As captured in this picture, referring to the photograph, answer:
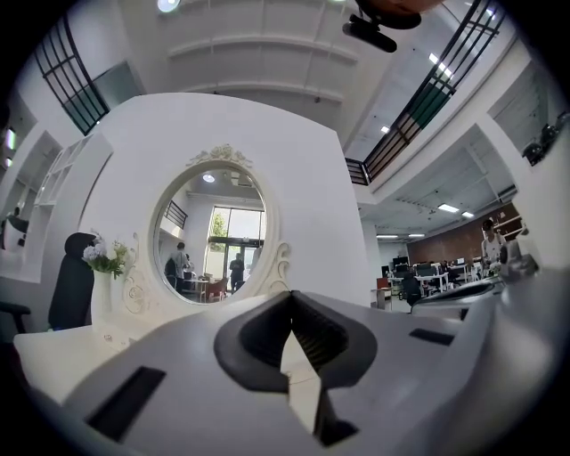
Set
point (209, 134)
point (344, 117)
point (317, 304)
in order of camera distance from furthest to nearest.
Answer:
point (344, 117) → point (209, 134) → point (317, 304)

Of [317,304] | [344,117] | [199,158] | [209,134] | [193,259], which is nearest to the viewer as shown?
[317,304]

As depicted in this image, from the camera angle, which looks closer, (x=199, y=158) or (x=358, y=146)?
(x=199, y=158)

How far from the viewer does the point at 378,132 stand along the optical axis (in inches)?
132.97

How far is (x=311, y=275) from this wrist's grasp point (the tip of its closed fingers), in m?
0.418

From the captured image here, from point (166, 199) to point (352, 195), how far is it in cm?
89.0

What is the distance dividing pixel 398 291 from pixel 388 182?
13.386 ft

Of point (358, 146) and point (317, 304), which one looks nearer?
point (317, 304)

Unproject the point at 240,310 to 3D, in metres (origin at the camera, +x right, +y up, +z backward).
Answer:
(-0.029, -0.051, -0.073)

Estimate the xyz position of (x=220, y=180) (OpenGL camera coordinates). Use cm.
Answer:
(-30.6, 21.4, -55.7)

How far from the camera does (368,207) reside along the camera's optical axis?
277.5cm

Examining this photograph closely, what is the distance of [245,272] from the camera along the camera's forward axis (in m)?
0.437

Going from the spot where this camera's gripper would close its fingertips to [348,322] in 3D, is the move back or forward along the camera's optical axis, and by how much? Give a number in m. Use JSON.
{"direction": "back", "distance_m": 0.054}

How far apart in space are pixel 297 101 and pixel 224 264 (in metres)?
4.641

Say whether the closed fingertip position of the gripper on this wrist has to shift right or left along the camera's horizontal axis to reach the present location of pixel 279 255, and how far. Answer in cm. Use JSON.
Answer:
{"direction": "left", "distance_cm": 3.7}

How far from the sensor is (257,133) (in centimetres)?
67.3

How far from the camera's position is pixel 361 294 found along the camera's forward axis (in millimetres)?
502

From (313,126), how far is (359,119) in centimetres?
356.4

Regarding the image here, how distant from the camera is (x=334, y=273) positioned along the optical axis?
51.5 cm

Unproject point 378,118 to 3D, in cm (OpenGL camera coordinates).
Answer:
(279.7, 332.6, -297.4)

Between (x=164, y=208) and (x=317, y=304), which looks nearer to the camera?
(x=317, y=304)

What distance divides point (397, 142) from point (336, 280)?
10.054ft

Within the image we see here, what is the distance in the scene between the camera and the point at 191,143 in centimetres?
55.4

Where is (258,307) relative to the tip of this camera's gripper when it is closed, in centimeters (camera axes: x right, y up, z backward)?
(-2.7, 0.1, 3.2)

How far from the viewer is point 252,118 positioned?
2.381 ft

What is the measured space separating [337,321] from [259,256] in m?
0.424

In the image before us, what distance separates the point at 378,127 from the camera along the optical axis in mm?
3243
